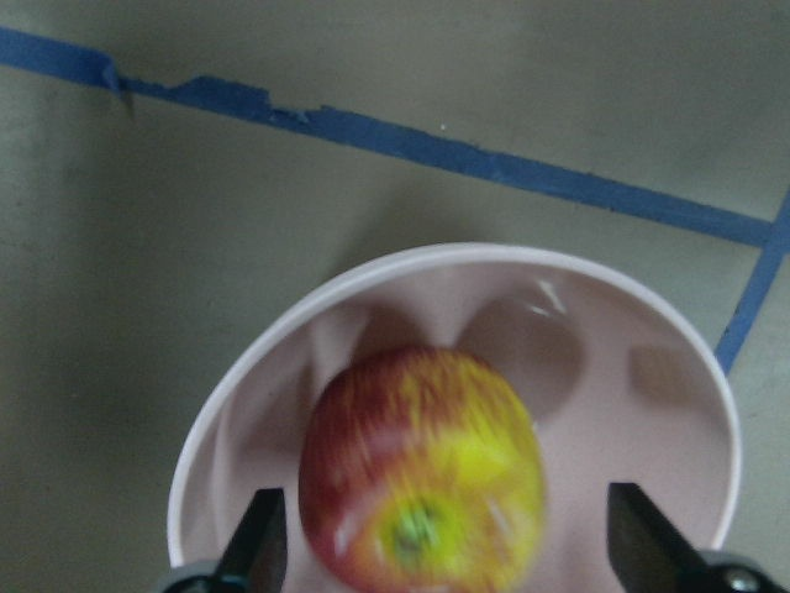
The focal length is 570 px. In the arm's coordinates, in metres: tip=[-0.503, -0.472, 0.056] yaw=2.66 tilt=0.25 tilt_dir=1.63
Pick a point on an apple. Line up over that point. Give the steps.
Apple: pixel (424, 491)
Going straight down, the gripper lands at: (442, 503)
Gap right in the picture ≈ -0.007 m
Gap up in the picture ≈ 0.012 m
Picture right, in the arm's axes = (cos(yaw), sin(yaw)) = (cos(2.66), sin(2.66)) = (-0.886, 0.463)
Picture up, in the arm's axes = (-sin(yaw), cos(yaw)) = (-0.463, -0.886)
Move = gap right * picture right + gap up * picture up = -0.007 * (-0.886, 0.463) + 0.012 * (-0.463, -0.886) = (0.001, -0.014) m
Target = tip + move = (-0.503, -0.472) + (0.001, -0.014) = (-0.502, -0.486) m
Length of the move = sqrt(0.001^2 + (-0.014)^2) = 0.014 m
Lined up before moving (within 0.02 m)? 0.014 < 0.02, so yes
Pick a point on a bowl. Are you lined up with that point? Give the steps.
Bowl: pixel (623, 389)
Going straight down, the gripper lands at: (442, 503)
Gap right in the picture ≈ 0.065 m
Gap up in the picture ≈ 0.017 m
Picture right, in the arm's axes = (cos(yaw), sin(yaw)) = (cos(2.66), sin(2.66)) = (-0.886, 0.463)
Picture up, in the arm's axes = (-sin(yaw), cos(yaw)) = (-0.463, -0.886)
Move = gap right * picture right + gap up * picture up = 0.065 * (-0.886, 0.463) + 0.017 * (-0.463, -0.886) = (-0.065, 0.015) m
Target = tip + move = (-0.503, -0.472) + (-0.065, 0.015) = (-0.568, -0.457) m
Length of the move = sqrt((-0.065)^2 + 0.015^2) = 0.067 m
Lined up (within 0.02 m)? 0.067 >= 0.02, so no
